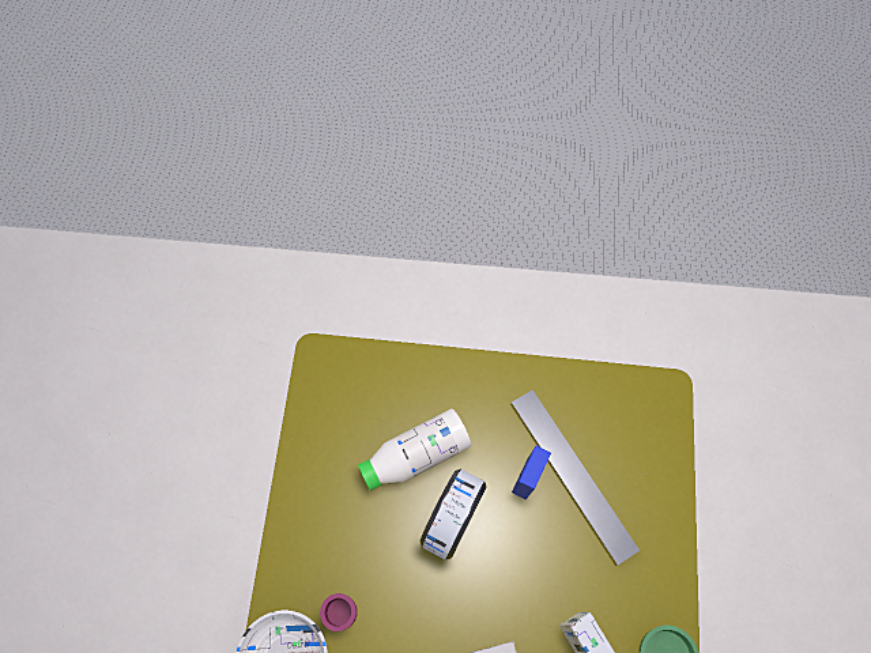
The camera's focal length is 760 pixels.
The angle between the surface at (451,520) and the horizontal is 16°.
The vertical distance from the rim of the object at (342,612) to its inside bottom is 0.9 inches.
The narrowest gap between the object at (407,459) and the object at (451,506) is 0.8 inches.
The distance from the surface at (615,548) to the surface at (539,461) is 5.0 inches.
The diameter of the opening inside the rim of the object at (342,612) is 1.0 inches.
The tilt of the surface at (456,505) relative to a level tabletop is 4°.
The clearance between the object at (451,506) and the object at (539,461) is 1.2 inches.
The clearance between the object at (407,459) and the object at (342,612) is 4.0 inches.
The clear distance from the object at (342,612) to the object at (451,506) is 3.3 inches.
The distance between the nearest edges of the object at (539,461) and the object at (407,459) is 2.3 inches.
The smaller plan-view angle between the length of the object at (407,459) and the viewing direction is 60°.
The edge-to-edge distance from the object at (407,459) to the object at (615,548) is 2.5 inches.
